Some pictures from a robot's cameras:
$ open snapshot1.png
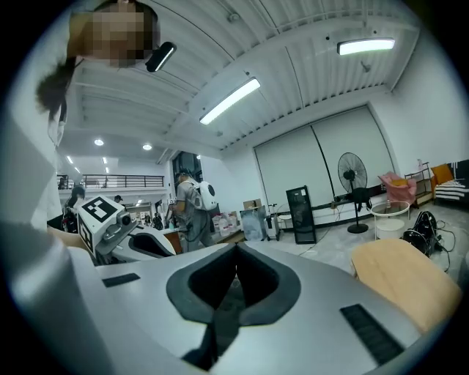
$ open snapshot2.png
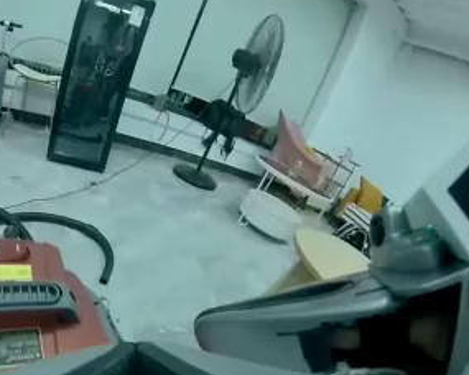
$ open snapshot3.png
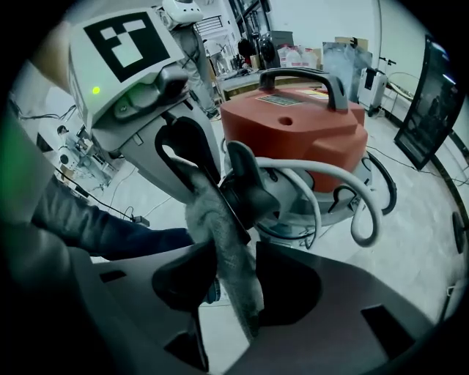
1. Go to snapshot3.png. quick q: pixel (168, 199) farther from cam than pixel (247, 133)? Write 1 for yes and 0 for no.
1
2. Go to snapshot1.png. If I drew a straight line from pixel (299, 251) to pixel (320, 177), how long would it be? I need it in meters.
roughly 1.88 m
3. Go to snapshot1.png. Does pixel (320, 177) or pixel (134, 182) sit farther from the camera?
pixel (134, 182)
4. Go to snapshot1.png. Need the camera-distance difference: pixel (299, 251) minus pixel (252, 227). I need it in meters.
-1.08 m, approximately.
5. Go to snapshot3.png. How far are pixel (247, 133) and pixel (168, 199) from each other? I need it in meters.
That's roughly 0.81 m.
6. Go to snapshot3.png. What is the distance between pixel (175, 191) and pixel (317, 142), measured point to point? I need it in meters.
approx 0.15 m
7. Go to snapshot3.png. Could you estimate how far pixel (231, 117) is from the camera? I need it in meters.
Around 0.11 m.
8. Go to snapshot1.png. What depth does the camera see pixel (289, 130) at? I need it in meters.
It's about 2.73 m away.
